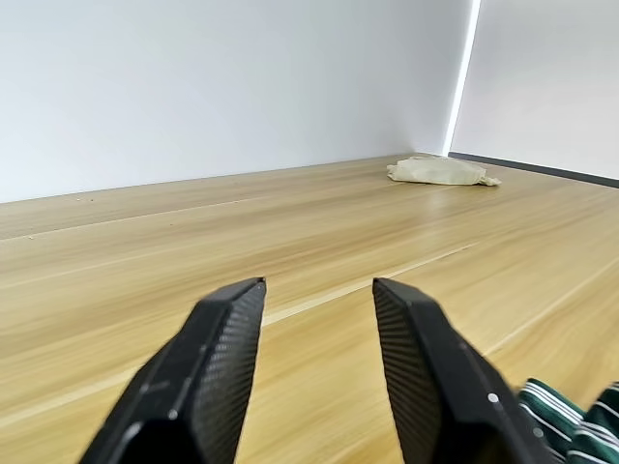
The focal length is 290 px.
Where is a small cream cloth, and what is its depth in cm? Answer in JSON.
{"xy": [437, 169], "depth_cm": 62.5}
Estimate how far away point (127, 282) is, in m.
0.306
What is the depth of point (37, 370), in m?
0.214
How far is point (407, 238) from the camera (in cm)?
39.6
